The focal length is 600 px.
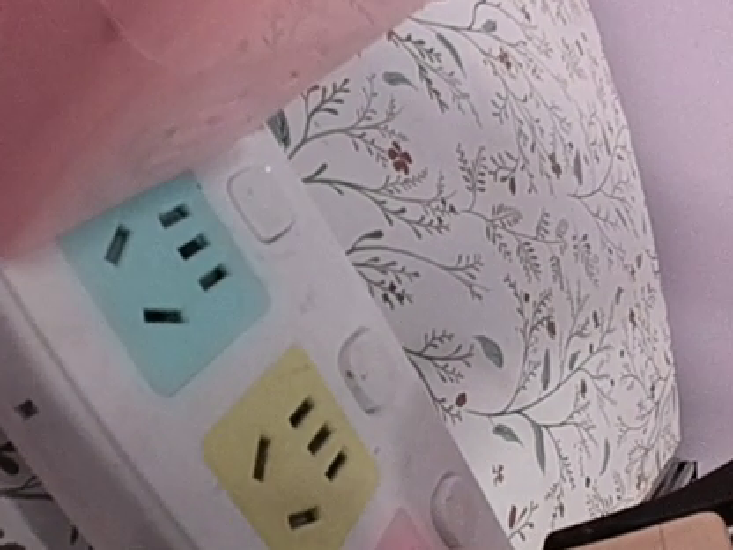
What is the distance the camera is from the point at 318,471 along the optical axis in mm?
104

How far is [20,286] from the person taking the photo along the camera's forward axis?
7.2 cm

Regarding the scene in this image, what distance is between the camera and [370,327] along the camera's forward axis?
5.28 inches

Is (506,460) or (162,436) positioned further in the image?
(506,460)

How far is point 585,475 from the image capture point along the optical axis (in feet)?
1.10

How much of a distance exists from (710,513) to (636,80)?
0.64 metres

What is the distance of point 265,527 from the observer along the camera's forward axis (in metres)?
0.09

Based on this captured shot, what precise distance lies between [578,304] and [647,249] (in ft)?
0.78

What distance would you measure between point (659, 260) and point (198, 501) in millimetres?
647

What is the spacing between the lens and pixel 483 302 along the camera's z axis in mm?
268

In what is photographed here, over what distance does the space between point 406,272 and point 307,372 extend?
11.8 centimetres

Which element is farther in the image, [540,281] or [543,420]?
[540,281]

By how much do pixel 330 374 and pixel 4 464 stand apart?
0.07m

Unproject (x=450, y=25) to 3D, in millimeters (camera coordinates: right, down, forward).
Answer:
(48, -134, 305)

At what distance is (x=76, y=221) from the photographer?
79 millimetres

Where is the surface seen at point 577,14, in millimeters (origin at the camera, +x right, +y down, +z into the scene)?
(217, -260, 547)

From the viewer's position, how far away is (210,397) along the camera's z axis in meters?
0.09

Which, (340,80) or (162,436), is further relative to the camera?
(340,80)

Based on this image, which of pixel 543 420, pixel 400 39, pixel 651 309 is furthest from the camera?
pixel 651 309

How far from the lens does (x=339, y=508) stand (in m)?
0.10

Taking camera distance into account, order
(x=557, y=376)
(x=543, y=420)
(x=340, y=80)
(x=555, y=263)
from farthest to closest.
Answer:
(x=555, y=263), (x=557, y=376), (x=543, y=420), (x=340, y=80)

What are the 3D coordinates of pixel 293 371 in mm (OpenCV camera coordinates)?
(-13, 18, 109)

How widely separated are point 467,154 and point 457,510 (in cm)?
18.9
